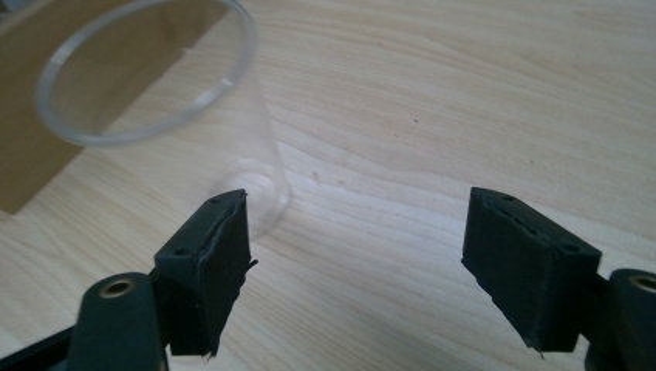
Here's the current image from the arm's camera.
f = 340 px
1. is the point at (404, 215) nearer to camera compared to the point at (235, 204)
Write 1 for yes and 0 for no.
0
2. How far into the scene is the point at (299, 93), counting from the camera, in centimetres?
It's 22.4 centimetres away.
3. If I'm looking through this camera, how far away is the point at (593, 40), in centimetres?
Maybe 21.3 centimetres.
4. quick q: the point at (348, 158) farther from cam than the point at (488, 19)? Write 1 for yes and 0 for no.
0
